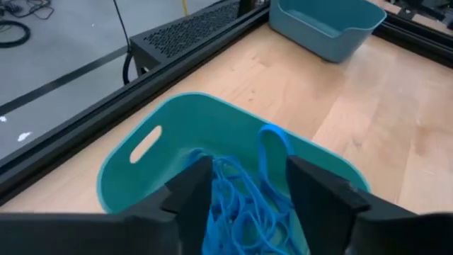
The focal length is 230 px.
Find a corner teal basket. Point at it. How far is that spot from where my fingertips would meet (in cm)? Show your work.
Where the fingertips would meet: at (249, 169), depth ≈ 11.0 cm
Corner teal basket: at (329, 25), depth ≈ 38.1 cm
Forward = object depth - fingertip depth = 38.1 - 11.0 = 27.1 cm
Right of the fingertips ≈ 15.9 cm
Down from the fingertips ≈ -19.3 cm
Total distance = sqrt(forward^2 + right^2 + down^2) = sqrt(27.1^2 + 15.9^2 + (-19.3)^2) = 36.9 cm
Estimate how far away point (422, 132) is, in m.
0.270
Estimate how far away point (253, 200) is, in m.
0.168
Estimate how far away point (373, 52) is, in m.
0.369
